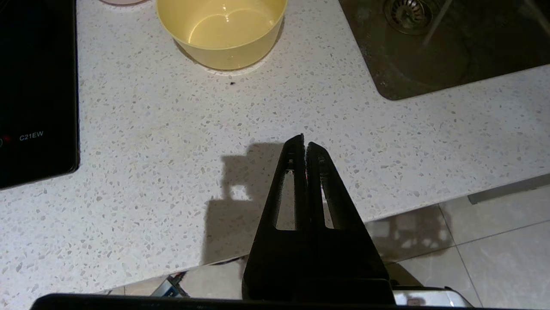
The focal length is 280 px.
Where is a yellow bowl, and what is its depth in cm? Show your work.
Pixel: (224, 30)
Opposite edges: (171, 34), (277, 34)
Size in the image = 277 - 171 = 106 px
Physical size ≈ 10.2 cm
Distance from the camera = focal length × physical size / size in the image = 280 × 10.2 / 106 = 26.9 cm
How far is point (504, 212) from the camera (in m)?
0.913
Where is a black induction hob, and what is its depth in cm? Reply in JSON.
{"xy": [39, 101], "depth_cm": 27.1}
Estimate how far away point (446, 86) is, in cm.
26.7
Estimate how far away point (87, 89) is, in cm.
28.1
